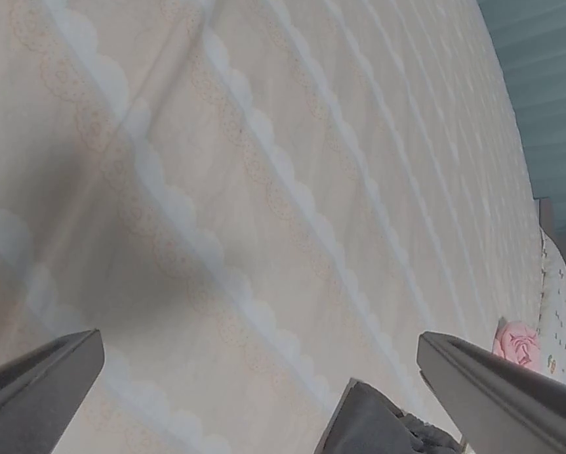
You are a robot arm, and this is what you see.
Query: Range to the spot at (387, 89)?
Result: In this image, the depth of the spot at (387, 89) is roughly 0.325 m.
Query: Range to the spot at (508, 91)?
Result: In this image, the depth of the spot at (508, 91) is roughly 1.286 m.
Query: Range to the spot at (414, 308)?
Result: In this image, the depth of the spot at (414, 308) is roughly 0.357 m.
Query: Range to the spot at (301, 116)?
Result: In this image, the depth of the spot at (301, 116) is roughly 0.232 m.
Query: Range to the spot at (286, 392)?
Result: In this image, the depth of the spot at (286, 392) is roughly 0.222 m.
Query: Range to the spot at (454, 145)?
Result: In this image, the depth of the spot at (454, 145) is roughly 0.469 m.
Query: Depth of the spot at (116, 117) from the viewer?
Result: The spot at (116, 117) appears at a camera distance of 0.142 m.
